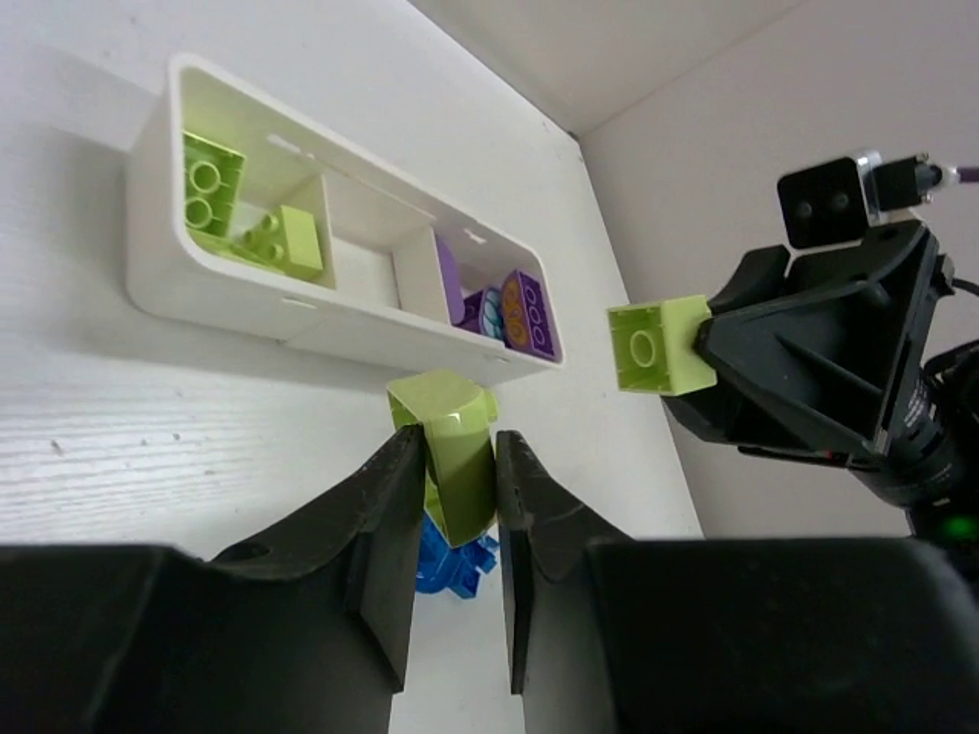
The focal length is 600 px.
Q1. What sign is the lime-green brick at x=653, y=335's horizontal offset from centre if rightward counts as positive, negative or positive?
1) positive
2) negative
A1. 1)

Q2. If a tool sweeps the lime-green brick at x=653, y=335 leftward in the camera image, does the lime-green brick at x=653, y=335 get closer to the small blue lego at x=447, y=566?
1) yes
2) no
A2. 1)

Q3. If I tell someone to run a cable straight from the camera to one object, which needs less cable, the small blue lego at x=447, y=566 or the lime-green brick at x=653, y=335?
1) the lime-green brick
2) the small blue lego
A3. 1)

